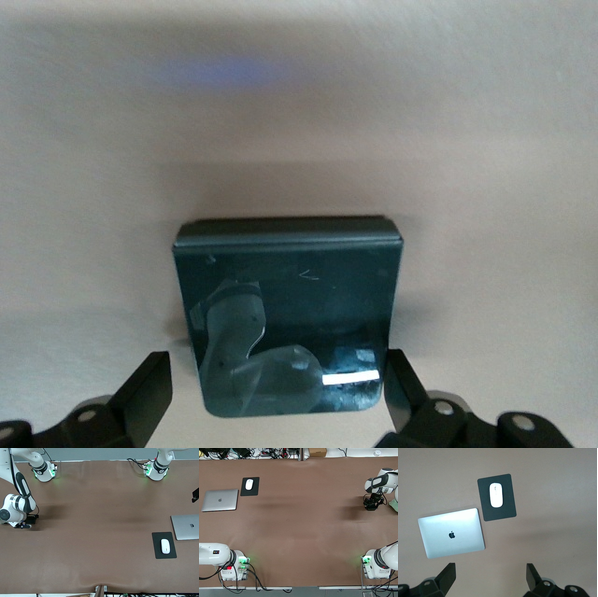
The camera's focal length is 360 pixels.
distance from camera to the glossy black phone at [291, 314]	12.5 centimetres.
the spot at pixel [294, 47] camera depth	9.9 centimetres.
3D distance between the spot at pixel [155, 223] and the glossy black phone at [291, 314]	5.6 centimetres.
the spot at pixel [543, 273] depth	14.0 centimetres.
